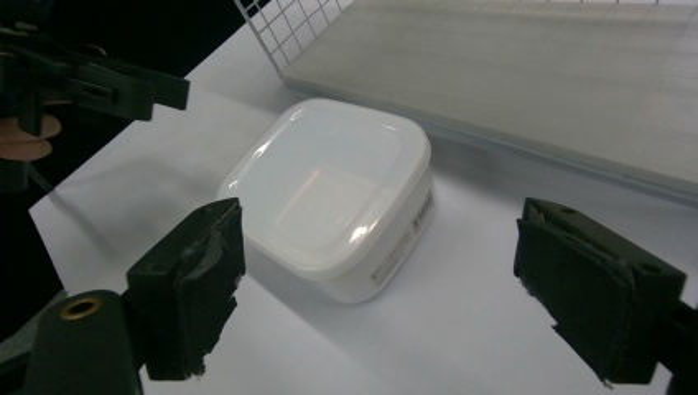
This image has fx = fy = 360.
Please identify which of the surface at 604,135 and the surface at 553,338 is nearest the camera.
surface at 553,338
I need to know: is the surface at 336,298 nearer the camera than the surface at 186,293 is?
No.
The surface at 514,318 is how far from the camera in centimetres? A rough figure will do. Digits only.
20
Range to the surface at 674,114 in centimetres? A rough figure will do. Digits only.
21
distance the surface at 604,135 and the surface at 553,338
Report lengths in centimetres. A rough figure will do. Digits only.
13
